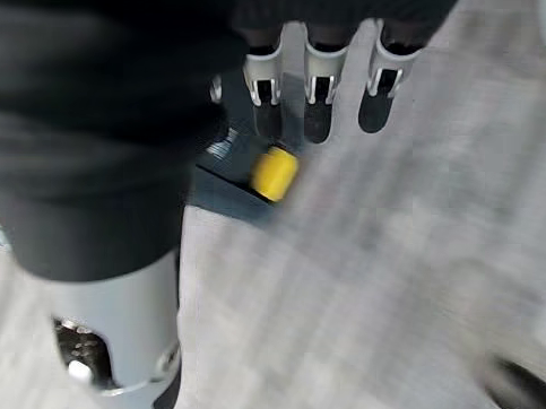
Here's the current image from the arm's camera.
**Question:** Camera distance of pixel <314, 377>?
(1) 104.2 cm
(2) 46.6 cm
(3) 69.7 cm
(4) 31.1 cm
**Answer:** 3

**Question:** Which of pixel <48, 83> or pixel <478, 175> is the shorter distance from the camera?
(1) pixel <478, 175>
(2) pixel <48, 83>
**Answer:** 2

**Question:** Estimate depth: pixel <210, 328>.
(1) 85.4 cm
(2) 42.4 cm
(3) 60.2 cm
(4) 29.8 cm
**Answer:** 1

**Question:** How far into the scene is pixel <444, 254>, counting from the camera?
(1) 64.1 cm
(2) 200.4 cm
(3) 354.3 cm
(4) 113.4 cm
**Answer:** 1

**Question:** Camera-to-pixel <477, 151> range?
(1) 106.5 cm
(2) 65.9 cm
(3) 172.2 cm
**Answer:** 2

